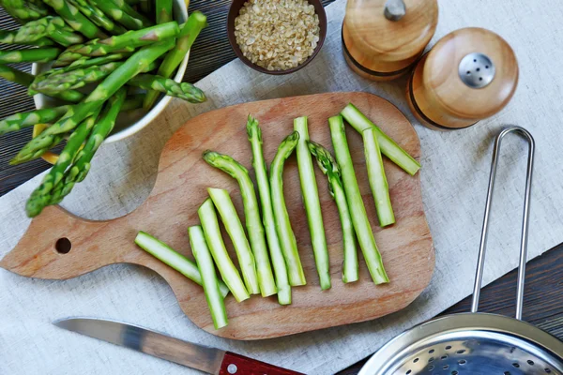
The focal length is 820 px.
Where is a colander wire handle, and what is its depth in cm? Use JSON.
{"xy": [524, 220], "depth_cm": 57.3}
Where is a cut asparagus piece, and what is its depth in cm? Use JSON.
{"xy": [269, 218], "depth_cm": 57.2}
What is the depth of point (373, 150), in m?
0.571
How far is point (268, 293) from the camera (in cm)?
57.1
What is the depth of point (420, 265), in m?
0.576
